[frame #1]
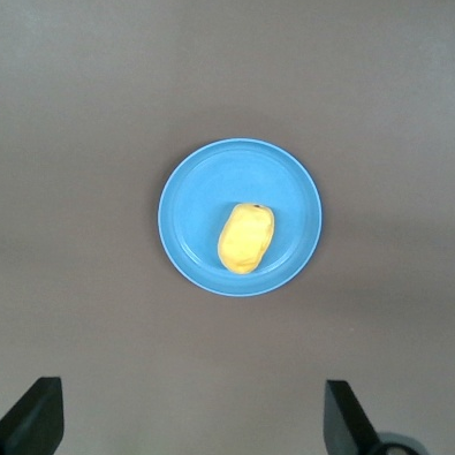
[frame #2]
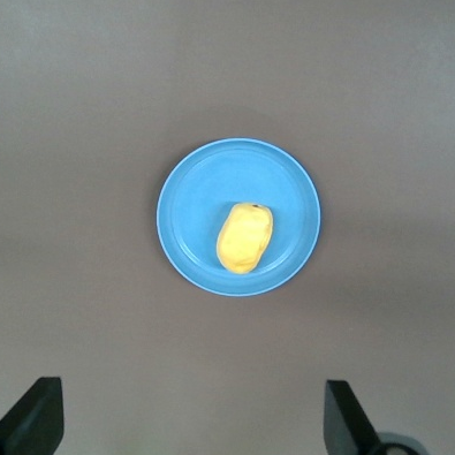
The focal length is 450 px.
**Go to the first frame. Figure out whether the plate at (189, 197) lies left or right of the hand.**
left

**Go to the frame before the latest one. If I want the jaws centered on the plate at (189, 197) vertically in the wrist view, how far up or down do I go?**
up 5 cm

